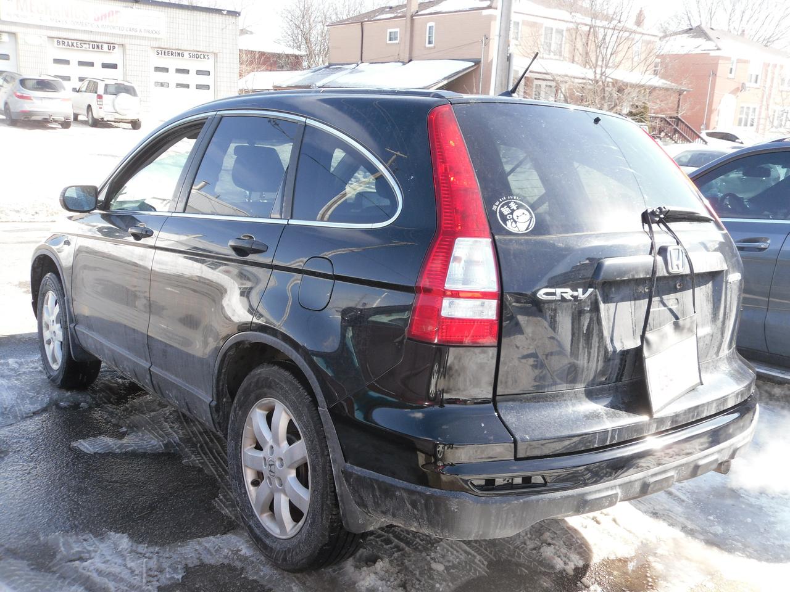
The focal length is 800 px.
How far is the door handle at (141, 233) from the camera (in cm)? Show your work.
Endpoints: (130, 235), (151, 229)
Actual span ≈ 9.4 cm
Apparent span = √((151 - 130)² + (235 - 229)²) = 22 px
Depth = focal length · actual span / apparent span = 800 · 9.4 / 22 = 341.8 cm
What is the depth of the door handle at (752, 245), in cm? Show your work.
Endpoints: (735, 245), (769, 243)
Actual span ≈ 18.5 cm
Apparent span = √((769 - 735)² + (245 - 243)²) = 34 px
Depth = focal length · actual span / apparent span = 800 · 18.5 / 34 = 435.3 cm
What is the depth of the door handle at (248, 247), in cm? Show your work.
Endpoints: (232, 251), (266, 244)
Actual span ≈ 11.6 cm
Apparent span = √((266 - 232)² + (251 - 244)²) = 35 px
Depth = focal length · actual span / apparent span = 800 · 11.6 / 35 = 265.1 cm
